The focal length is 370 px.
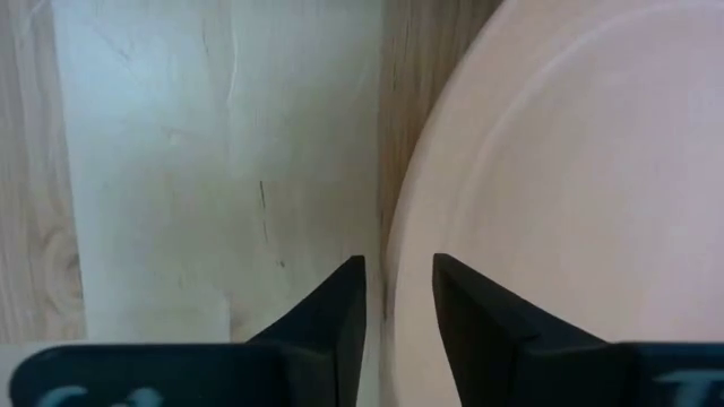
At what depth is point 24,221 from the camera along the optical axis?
10.6 cm

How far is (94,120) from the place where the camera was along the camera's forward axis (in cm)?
10.2

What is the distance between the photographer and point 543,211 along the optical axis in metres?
0.139

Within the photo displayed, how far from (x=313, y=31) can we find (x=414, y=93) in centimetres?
3.6

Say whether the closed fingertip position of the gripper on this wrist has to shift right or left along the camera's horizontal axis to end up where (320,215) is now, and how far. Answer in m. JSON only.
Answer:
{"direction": "left", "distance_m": 0.025}

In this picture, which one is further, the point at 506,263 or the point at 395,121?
the point at 506,263

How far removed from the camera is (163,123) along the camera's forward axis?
10.6cm

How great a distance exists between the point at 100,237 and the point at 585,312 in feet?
0.610

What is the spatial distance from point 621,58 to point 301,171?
0.393 ft

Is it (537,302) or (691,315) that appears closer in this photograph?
(537,302)

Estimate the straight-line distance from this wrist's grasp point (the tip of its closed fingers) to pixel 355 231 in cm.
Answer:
2.5

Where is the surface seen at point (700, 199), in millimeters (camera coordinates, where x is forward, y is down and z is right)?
(154, -3, 143)

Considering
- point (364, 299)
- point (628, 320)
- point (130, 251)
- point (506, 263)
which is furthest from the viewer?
point (628, 320)

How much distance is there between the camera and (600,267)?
15.3cm

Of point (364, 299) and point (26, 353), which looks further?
point (26, 353)

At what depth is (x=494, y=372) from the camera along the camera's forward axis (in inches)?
2.63

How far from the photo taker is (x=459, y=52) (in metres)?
0.117

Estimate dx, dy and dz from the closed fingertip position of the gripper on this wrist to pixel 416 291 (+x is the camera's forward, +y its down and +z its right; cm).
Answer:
(2.5, 1.2, 0.9)

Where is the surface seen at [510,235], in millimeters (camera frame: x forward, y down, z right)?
(139, 11, 55)

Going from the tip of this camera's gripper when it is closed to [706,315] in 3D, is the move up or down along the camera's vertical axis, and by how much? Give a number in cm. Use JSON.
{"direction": "down", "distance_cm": 3.3}

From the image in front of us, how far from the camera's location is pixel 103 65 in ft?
0.324

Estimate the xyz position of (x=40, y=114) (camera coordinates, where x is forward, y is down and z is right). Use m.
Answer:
(0.099, -0.025, -0.089)

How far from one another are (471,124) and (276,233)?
7.5 cm

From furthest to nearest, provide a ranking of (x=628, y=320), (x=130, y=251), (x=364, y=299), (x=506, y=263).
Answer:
(x=628, y=320)
(x=506, y=263)
(x=130, y=251)
(x=364, y=299)

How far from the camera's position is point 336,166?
0.394 ft

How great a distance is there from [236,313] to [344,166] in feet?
0.210

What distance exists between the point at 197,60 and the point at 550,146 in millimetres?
120
